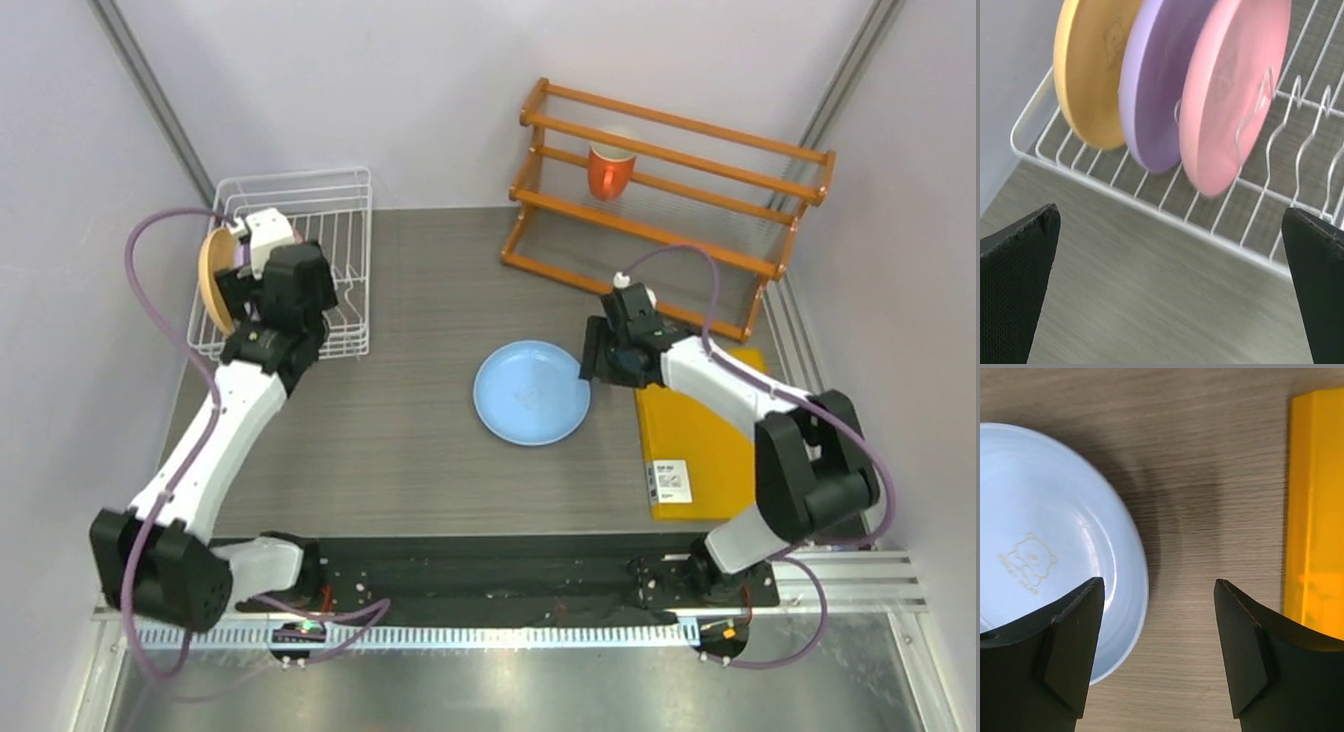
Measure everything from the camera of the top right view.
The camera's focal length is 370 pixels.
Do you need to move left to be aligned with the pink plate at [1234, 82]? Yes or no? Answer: no
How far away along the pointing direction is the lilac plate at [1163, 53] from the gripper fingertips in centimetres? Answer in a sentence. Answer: Measured along the approach axis, the fingertips are short of the lilac plate at [1163, 53] by 15.9 cm.
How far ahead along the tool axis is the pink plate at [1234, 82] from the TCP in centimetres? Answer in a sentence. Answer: The along-axis distance from the fingertips to the pink plate at [1234, 82] works out to 18.0 cm.
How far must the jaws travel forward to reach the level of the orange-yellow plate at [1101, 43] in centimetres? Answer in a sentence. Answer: Only counting the approach direction, the orange-yellow plate at [1101, 43] is forward of the fingertip plane by 19.4 cm.
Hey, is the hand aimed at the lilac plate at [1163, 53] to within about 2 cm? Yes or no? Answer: no
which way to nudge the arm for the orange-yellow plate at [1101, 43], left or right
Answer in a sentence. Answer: Relative to the gripper, the orange-yellow plate at [1101, 43] is on the left.
